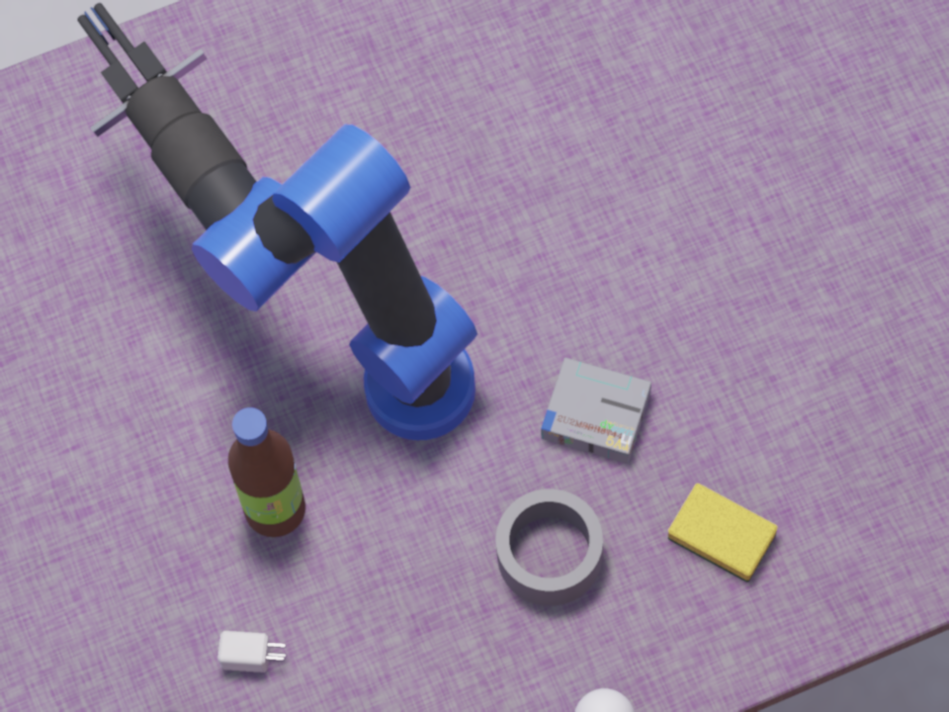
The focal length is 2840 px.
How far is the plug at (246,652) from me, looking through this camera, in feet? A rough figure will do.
Somewhere near 9 feet.
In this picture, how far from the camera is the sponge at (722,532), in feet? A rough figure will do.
That's 9 feet.
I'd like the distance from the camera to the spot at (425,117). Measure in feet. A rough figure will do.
About 9 feet.
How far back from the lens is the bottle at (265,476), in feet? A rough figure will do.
Maybe 8 feet.
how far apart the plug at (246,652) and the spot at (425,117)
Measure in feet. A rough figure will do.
2 feet or so.
